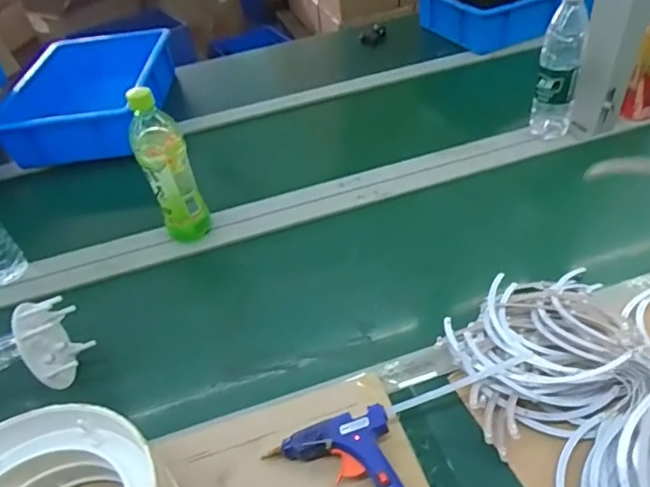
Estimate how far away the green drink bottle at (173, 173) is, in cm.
69.4
